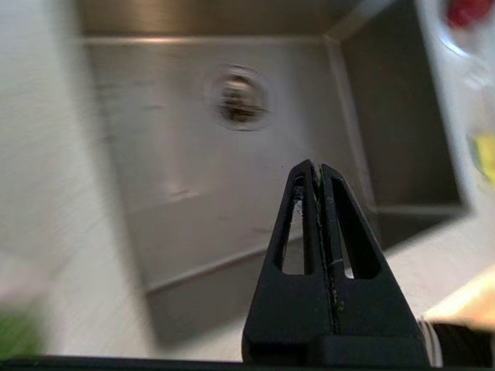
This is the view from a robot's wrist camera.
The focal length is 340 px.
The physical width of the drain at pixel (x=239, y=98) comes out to 10.2 cm.
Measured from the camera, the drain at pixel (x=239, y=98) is 56.2 cm away.
